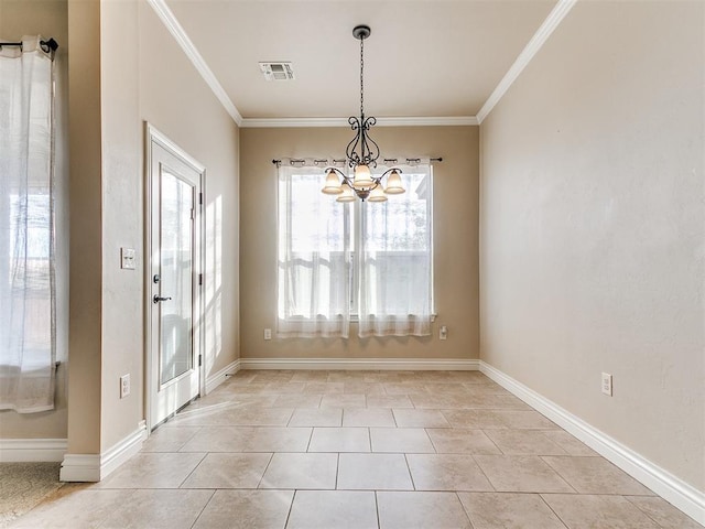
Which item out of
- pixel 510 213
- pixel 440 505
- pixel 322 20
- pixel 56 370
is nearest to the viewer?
pixel 440 505

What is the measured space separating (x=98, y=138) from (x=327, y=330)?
3047mm

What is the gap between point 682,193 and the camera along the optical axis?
1.78 meters

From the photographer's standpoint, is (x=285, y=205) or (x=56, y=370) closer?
(x=56, y=370)

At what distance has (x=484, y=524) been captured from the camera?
167cm

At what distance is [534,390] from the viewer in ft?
10.5

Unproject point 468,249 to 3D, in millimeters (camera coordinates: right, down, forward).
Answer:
(1408, -180, 4602)

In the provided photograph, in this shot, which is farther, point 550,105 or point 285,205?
point 285,205

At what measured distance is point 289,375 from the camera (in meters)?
4.31

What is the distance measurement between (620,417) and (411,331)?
8.26 ft

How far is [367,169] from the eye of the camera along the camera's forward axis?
2.76m

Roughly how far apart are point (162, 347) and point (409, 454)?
191cm

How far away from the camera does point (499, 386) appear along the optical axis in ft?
12.7

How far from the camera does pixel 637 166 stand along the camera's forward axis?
2051mm

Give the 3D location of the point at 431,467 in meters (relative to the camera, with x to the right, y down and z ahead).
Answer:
(0.45, 1.16, 2.16)

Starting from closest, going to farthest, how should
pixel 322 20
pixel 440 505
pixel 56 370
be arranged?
pixel 440 505 → pixel 56 370 → pixel 322 20

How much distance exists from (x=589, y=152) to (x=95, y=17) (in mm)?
3041

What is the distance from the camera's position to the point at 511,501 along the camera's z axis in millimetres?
1831

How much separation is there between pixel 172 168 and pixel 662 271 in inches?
127

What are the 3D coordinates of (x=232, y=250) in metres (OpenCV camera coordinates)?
(-1.39, -0.16, 4.43)

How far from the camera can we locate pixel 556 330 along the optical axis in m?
2.85

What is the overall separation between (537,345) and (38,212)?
3.64m

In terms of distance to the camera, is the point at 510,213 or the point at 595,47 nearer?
the point at 595,47
